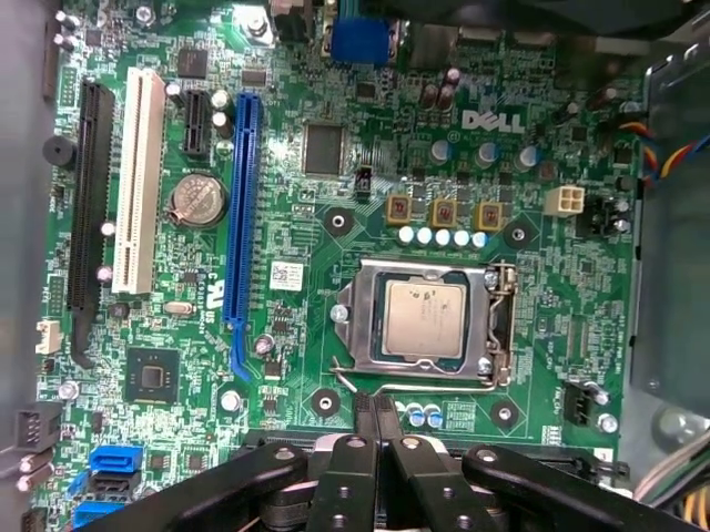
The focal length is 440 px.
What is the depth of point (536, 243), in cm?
18.4
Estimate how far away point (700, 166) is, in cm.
16.3
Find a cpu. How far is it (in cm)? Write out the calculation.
Position in the image: (424, 317)
Edge pixels: (384, 315), (464, 320)
Span in the image = √((464 − 384)² + (320 − 315)²) = 80 px
Real span ≈ 3.2 cm
Depth = focal length × real span / span in the image = 440 × 3.2 / 80 = 17.6 cm
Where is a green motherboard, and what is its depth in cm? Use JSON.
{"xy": [290, 321], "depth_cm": 18.2}
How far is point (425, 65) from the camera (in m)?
0.18
